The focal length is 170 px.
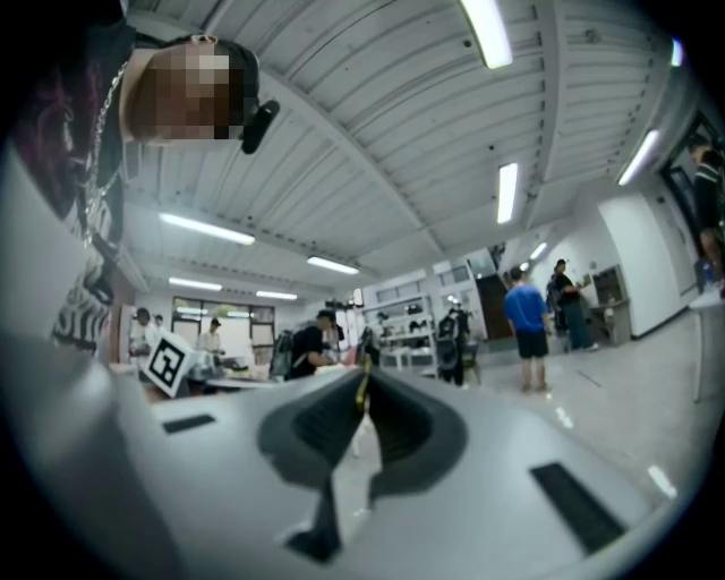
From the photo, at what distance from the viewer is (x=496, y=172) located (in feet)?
5.680

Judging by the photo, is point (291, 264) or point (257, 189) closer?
point (257, 189)

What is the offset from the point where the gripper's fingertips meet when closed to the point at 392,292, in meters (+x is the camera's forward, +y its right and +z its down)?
(5.461, 0.798, 0.194)

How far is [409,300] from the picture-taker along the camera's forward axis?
13.238 ft

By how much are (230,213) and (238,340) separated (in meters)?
4.571

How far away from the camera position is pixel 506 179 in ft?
4.430

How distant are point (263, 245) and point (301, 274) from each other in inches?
78.53

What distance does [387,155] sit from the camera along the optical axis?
156.1 centimetres

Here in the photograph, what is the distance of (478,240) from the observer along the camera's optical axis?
3.543 m

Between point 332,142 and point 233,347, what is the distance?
20.044ft

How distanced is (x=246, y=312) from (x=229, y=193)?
15.389 feet

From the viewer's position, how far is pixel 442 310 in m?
3.869

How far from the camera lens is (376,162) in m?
1.635

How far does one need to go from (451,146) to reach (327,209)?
174.7cm

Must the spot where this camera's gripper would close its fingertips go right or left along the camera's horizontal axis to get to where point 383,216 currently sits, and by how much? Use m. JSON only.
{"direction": "right", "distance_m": 0.245}

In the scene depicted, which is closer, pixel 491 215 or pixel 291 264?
pixel 491 215

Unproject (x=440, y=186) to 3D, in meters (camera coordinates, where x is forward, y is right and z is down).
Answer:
(2.039, 0.979, -1.360)

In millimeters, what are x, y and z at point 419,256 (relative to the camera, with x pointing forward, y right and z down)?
(4357, 1351, -763)

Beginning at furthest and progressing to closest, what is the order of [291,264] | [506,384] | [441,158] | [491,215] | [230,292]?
[230,292]
[291,264]
[491,215]
[506,384]
[441,158]

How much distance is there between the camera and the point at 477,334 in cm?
519.1

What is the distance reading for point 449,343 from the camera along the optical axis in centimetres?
233.8

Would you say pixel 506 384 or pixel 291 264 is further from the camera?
pixel 291 264

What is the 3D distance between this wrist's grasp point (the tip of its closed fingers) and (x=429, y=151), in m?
2.180

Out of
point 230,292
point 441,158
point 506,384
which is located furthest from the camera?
point 230,292

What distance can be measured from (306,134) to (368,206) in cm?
129.6

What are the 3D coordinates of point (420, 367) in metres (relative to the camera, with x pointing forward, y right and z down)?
(3.835, 1.280, 2.021)

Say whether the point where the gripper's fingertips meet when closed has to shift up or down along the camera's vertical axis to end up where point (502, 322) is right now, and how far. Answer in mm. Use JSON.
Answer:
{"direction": "down", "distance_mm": 1216}
